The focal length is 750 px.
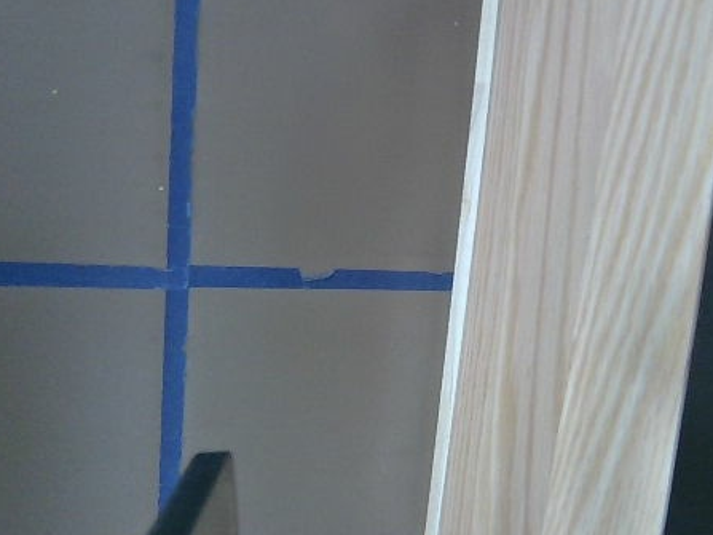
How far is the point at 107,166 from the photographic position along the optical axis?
31.3cm

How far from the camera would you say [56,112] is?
30.4cm

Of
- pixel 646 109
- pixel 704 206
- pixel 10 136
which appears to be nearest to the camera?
pixel 704 206

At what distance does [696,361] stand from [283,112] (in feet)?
0.783

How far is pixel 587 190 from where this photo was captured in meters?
0.270

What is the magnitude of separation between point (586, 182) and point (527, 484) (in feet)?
0.411

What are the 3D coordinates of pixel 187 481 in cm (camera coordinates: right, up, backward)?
(-3.0, -3.8, -13.2)

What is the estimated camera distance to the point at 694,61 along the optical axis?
220 mm

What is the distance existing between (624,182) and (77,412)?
24.3 centimetres

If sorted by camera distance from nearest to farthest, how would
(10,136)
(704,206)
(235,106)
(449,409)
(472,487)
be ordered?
(704,206) < (10,136) < (235,106) < (472,487) < (449,409)

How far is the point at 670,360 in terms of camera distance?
0.225 meters

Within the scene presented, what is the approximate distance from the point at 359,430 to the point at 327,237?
10.0cm

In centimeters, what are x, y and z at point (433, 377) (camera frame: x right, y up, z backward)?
(3.9, -5.6, -38.0)

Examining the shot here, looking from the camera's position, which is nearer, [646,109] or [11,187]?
[646,109]

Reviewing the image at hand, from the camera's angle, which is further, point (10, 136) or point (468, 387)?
point (468, 387)

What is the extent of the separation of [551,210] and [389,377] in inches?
4.99

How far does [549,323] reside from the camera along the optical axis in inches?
11.43

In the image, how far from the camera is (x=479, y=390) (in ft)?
1.126

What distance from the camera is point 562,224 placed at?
0.932ft

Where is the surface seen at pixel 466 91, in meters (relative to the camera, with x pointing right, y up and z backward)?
(0.053, 0.084, -0.356)

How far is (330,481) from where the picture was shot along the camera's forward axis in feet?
1.224

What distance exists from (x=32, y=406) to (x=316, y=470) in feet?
0.435

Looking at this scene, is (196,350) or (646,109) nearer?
(646,109)
